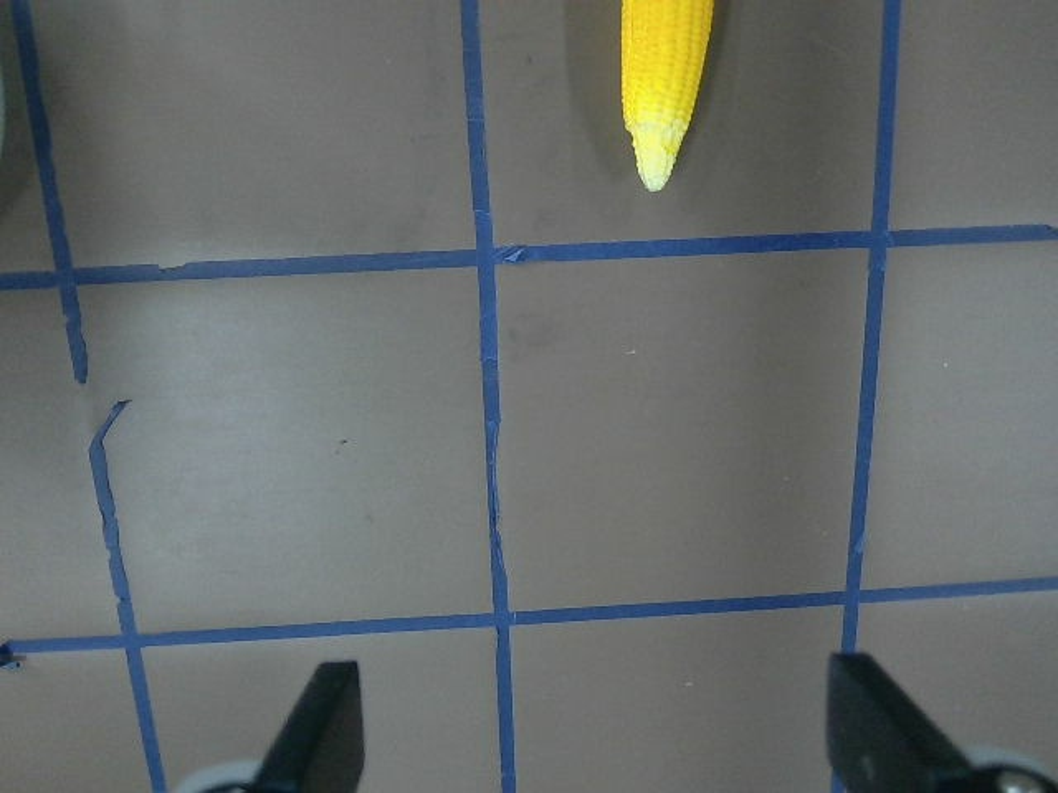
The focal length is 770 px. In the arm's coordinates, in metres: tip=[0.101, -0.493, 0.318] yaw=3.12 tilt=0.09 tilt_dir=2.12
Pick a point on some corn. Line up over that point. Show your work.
Corn: at (663, 32)
Where the gripper would land: (529, 398)
Gap right in the picture ~ 0.070 m
Gap up in the picture ~ 0.199 m
Picture right, in the arm's axes = (cos(yaw), sin(yaw)) = (cos(3.12), sin(3.12)) = (-1.000, 0.022)
Picture up, in the arm's axes = (-sin(yaw), cos(yaw)) = (-0.022, -1.000)
Move = gap right * picture right + gap up * picture up = 0.070 * (-1.000, 0.022) + 0.199 * (-0.022, -1.000) = (-0.074, -0.197) m
Target = tip + move = (0.101, -0.493) + (-0.074, -0.197) = (0.027, -0.690) m
Length of the move = sqrt((-0.074)**2 + (-0.197)**2) = 0.210 m
Lined up already (within 0.02 m)? 0.210 >= 0.02, so no
